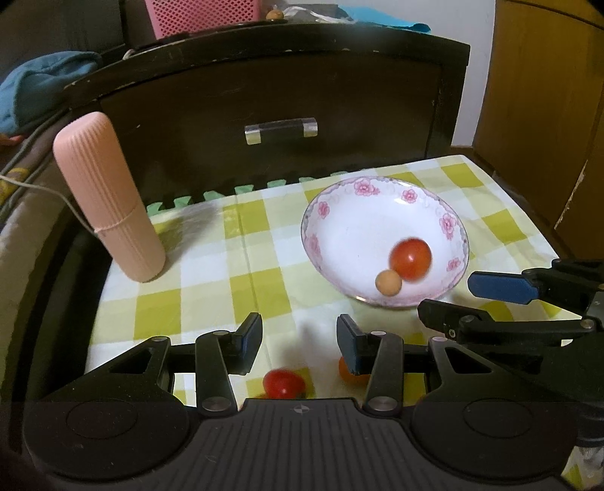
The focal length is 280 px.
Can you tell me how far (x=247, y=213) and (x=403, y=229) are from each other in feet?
0.626

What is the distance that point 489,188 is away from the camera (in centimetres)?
35.5

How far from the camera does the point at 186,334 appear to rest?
0.801 ft

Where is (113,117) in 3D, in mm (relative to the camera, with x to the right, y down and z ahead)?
(-232, -171, 262)

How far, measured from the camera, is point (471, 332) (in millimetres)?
108

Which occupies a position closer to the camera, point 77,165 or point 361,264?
point 77,165

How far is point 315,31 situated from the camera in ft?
0.793

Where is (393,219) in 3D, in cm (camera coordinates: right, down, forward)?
(11.0, -4.2, 32.2)

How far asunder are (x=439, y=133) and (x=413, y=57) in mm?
130

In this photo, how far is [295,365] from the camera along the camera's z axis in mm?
227

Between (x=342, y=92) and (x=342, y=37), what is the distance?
0.073 metres

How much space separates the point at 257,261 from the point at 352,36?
28.4cm

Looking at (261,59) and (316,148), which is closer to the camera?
(261,59)

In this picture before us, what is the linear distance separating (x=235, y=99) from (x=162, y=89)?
9.1 centimetres

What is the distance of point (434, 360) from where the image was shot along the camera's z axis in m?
0.078

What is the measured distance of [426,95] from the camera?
12.50 inches

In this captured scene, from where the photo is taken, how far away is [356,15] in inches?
13.75

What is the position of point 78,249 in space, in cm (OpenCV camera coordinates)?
(-28.5, -0.7, 27.8)

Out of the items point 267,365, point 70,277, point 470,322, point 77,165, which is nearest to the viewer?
point 470,322

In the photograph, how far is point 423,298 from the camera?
234 millimetres

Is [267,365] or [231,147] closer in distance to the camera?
[267,365]

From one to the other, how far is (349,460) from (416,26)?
1.880ft

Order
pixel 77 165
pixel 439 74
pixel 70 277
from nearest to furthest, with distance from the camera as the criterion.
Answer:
1. pixel 77 165
2. pixel 70 277
3. pixel 439 74
